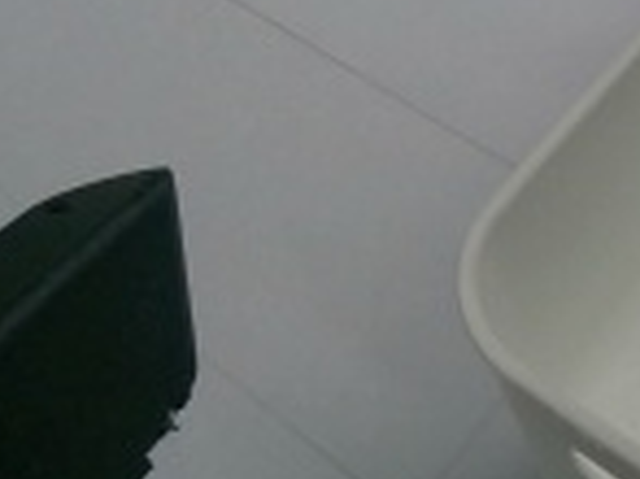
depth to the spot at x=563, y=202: 17.1cm
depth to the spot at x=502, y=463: 22.8cm
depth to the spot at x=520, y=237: 16.3cm
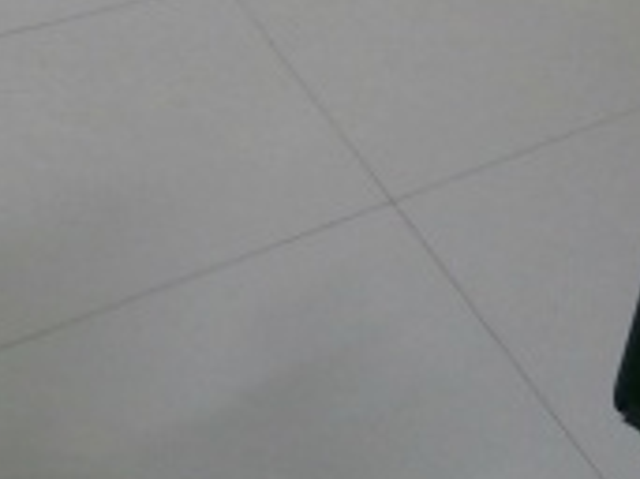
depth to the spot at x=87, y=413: 16.5cm
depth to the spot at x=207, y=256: 19.7cm
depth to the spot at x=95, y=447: 16.2cm
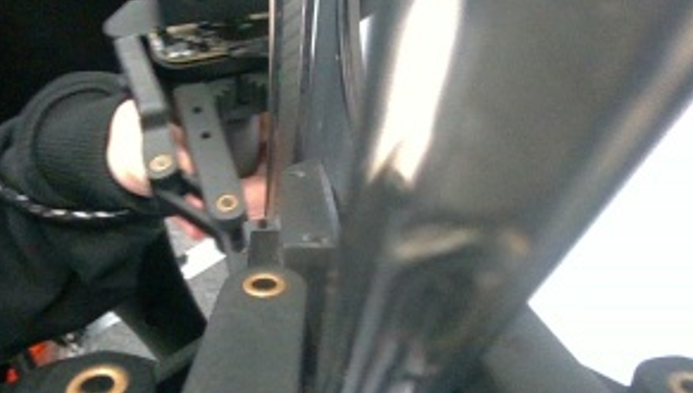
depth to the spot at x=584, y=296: 24.2cm
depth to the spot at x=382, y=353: 6.1cm
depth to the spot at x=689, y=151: 26.8cm
